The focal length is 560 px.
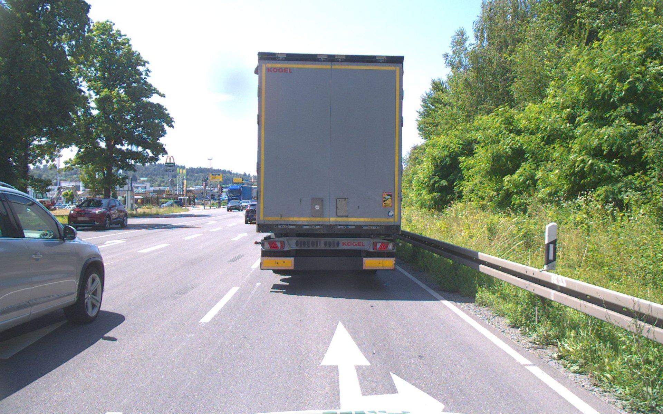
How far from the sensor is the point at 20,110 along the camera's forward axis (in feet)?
99.3

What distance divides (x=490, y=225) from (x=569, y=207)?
245cm

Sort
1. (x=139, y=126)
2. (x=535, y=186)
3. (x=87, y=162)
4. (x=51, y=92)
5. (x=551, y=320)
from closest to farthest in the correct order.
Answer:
(x=551, y=320) → (x=535, y=186) → (x=51, y=92) → (x=139, y=126) → (x=87, y=162)

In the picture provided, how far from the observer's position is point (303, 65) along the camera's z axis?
31.6 feet

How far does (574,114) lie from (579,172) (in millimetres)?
1642

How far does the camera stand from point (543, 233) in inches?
536

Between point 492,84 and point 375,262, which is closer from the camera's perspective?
point 375,262

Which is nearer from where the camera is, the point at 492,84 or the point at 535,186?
the point at 535,186

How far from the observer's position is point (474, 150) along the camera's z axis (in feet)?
86.1

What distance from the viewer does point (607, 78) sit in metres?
14.3

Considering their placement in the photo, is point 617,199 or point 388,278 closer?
point 388,278

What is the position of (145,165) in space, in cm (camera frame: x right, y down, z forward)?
(-2104, -399, 6135)

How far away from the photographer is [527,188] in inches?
789

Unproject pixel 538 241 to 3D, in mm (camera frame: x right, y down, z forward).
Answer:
(5074, 916, 14071)

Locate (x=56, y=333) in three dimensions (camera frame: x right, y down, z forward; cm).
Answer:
(-310, 137, 617)

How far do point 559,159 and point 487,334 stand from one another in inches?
466

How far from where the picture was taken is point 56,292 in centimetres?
608

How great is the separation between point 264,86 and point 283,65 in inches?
19.0

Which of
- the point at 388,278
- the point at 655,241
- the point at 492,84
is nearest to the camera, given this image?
the point at 655,241

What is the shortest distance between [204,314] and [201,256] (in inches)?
318

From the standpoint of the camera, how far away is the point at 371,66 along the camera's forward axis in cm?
967

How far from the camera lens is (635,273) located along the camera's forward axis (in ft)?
32.0

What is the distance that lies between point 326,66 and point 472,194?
1672 cm
